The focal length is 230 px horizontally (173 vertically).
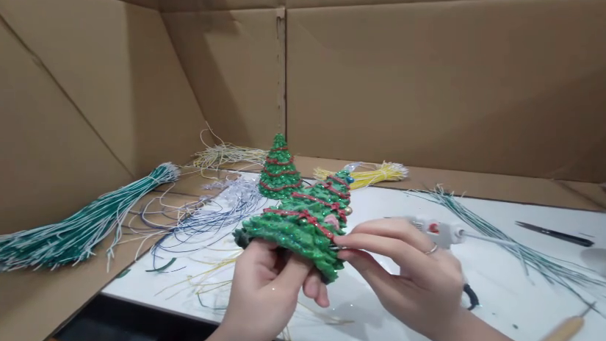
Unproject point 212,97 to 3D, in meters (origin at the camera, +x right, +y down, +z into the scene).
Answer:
(-0.263, -0.278, 0.697)

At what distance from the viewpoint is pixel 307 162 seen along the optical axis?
719 millimetres

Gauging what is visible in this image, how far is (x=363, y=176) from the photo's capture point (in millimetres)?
553

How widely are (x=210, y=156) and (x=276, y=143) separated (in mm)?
309

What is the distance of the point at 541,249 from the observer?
0.373 metres

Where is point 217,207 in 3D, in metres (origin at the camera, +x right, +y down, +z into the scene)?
(-0.167, 0.096, 0.440)

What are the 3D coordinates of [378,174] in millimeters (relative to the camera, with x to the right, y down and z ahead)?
(177, 14, 559)

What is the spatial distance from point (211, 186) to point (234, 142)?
0.305m

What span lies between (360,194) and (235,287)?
41.4 centimetres

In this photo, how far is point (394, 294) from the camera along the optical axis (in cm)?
16.0

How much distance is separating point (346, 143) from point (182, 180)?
0.471 metres

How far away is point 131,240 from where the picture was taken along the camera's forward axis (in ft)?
1.104

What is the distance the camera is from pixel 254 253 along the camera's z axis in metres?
0.168

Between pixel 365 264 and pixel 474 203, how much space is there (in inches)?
18.22

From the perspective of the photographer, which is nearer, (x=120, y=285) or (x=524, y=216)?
(x=120, y=285)

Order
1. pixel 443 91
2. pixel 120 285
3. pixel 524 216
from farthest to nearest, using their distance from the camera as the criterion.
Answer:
pixel 443 91 > pixel 524 216 > pixel 120 285

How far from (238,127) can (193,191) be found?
1.129 ft

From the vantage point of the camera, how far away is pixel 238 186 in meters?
0.525

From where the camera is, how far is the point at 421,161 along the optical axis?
73.7 centimetres

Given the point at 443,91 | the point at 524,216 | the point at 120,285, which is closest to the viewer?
the point at 120,285

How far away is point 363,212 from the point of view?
1.527 ft

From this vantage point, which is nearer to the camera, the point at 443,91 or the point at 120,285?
the point at 120,285
